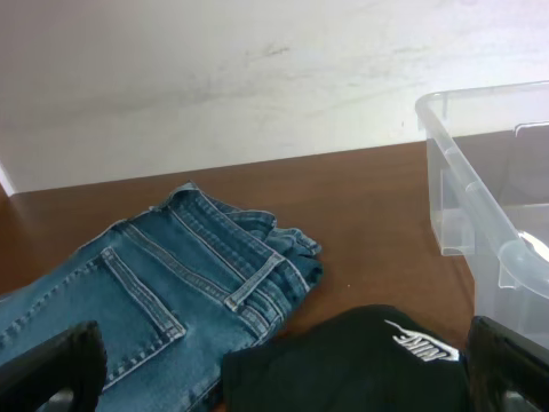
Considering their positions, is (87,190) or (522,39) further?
(87,190)

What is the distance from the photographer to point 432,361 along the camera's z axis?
0.684 feet

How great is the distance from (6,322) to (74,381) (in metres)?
0.318

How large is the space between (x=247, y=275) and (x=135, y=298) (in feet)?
0.314

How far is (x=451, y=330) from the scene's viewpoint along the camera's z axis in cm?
28.6

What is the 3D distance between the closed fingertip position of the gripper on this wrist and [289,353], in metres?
0.171

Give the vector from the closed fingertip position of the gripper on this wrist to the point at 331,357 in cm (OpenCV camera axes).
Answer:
(3.4, 6.4, 14.3)

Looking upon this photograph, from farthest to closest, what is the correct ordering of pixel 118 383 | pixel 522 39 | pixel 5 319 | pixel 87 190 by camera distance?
pixel 87 190 → pixel 522 39 → pixel 5 319 → pixel 118 383

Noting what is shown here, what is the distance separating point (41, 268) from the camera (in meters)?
0.476

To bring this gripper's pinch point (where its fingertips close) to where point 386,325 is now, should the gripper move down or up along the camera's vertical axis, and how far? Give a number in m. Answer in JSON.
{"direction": "down", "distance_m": 0.046}

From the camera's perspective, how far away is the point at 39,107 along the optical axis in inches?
24.94

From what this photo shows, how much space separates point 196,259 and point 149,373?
0.120m

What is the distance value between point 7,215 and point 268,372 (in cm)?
61.0

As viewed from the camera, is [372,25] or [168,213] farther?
[372,25]

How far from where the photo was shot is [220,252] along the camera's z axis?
36.0 centimetres

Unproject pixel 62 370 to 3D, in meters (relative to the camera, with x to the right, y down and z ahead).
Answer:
(-0.045, 0.035, 0.080)

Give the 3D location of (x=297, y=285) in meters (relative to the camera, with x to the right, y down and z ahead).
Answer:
(0.020, 0.067, 0.311)

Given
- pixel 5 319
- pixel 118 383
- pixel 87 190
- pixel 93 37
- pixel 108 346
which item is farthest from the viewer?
pixel 87 190

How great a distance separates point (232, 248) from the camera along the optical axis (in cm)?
36.0

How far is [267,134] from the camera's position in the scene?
62.3 centimetres

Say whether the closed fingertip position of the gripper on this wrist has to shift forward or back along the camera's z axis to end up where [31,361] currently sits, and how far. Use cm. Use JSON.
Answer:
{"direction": "back", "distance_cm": 2.2}

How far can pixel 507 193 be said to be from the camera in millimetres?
397

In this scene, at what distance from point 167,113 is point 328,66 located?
27.2 centimetres

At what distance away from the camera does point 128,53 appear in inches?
22.75

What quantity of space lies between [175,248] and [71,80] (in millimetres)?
407

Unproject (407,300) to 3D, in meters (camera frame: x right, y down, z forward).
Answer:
(0.117, 0.083, 0.320)

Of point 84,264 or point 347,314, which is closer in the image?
point 347,314
